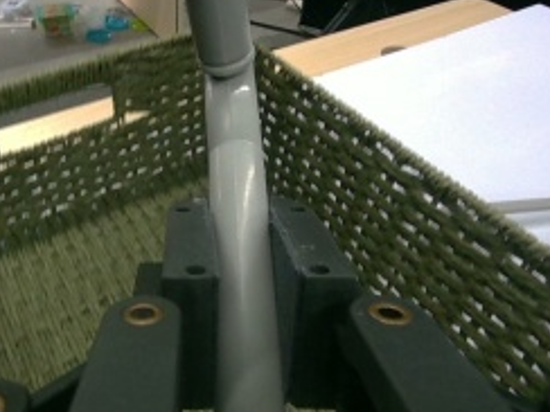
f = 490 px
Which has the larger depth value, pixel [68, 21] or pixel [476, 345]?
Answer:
Pixel [68, 21].
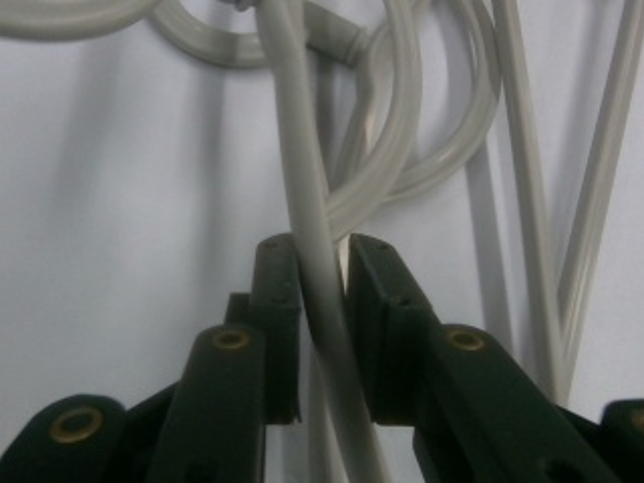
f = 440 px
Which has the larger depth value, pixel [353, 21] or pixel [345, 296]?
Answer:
Pixel [353, 21].
